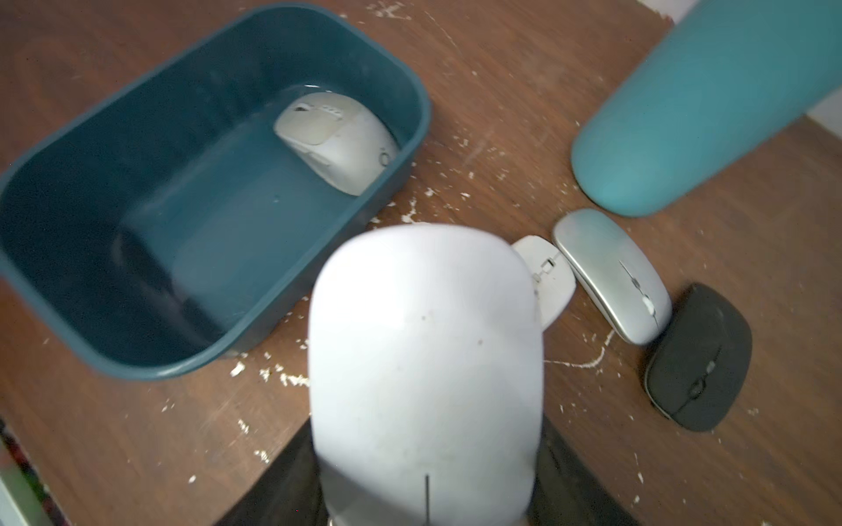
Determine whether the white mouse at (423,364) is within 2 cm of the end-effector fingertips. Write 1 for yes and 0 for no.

0

